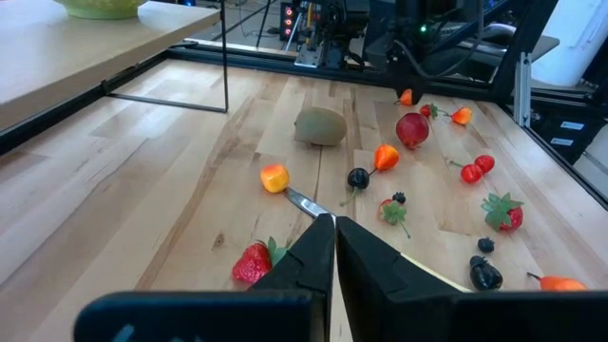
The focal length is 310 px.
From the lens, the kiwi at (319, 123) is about 42 centimeters away.
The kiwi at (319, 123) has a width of 7 centimeters.
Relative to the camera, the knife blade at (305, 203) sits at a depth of 33 centimeters.
